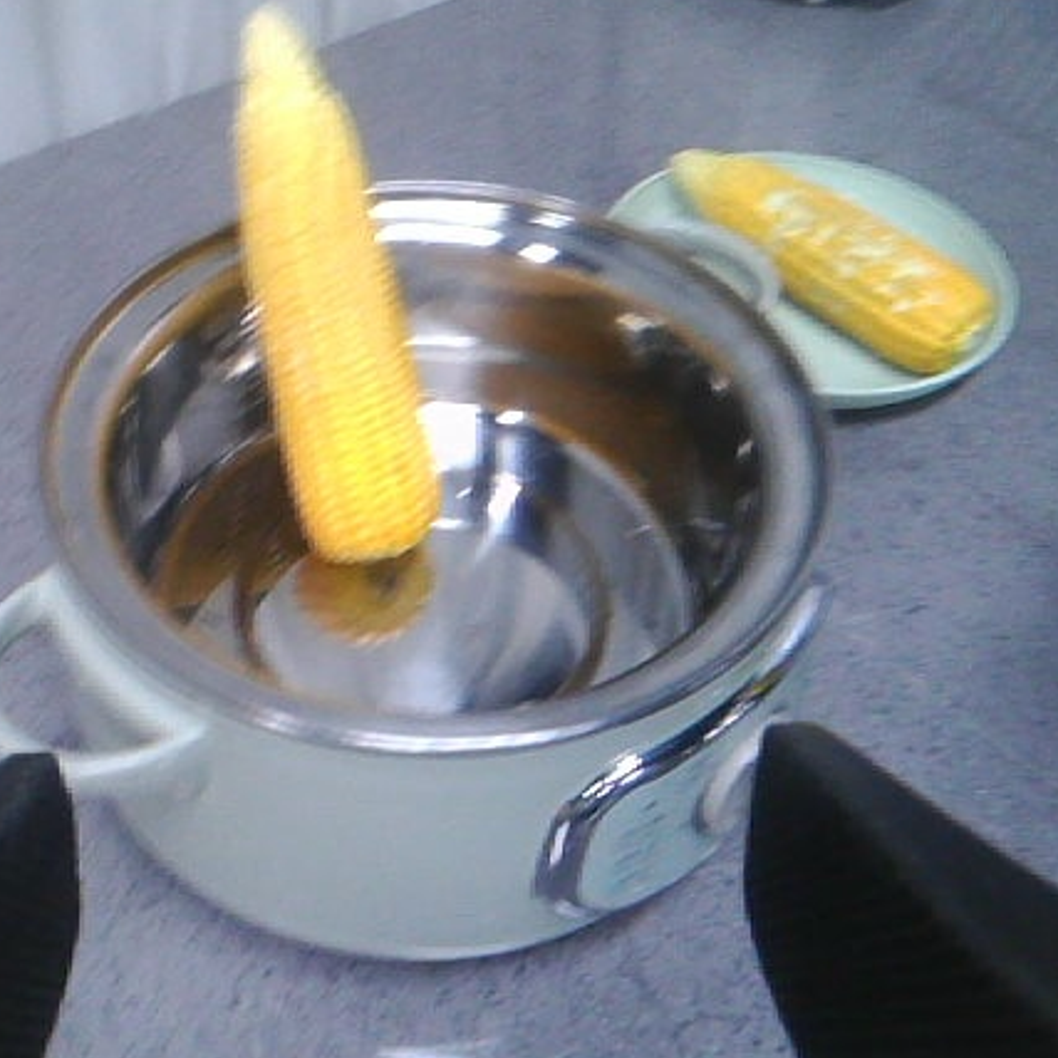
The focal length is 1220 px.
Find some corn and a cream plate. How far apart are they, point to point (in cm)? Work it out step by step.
Corn: pixel (885, 288), depth: about 57.2 cm
Cream plate: pixel (851, 377), depth: about 57.9 cm
Difference in the image plane: about 4.3 cm
Depth difference = 57.9 - 57.2 = 0.7 cm
Straight-line distance = sqrt(difference in the image plane^2 + depth difference^2) = sqrt(4.3^2 + 0.7^2) = 4.4 cm
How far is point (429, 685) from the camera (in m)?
0.435
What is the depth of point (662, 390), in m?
0.427
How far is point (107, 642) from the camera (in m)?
0.320
